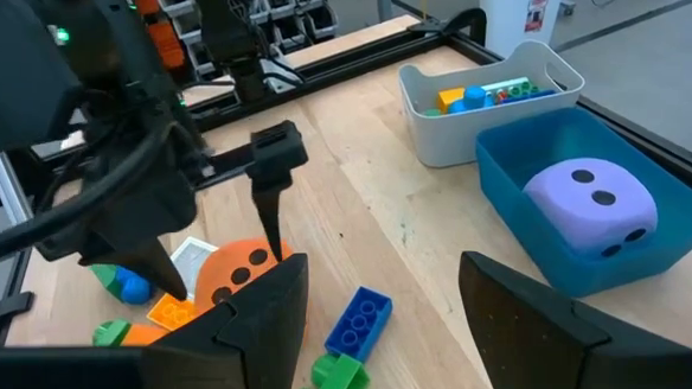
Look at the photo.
[INFO] required lateral move for the purple die at (x=595, y=201): Right
[INFO] the purple die at (x=595, y=201) offset from the jaw tips along pointing direction: 188 millimetres
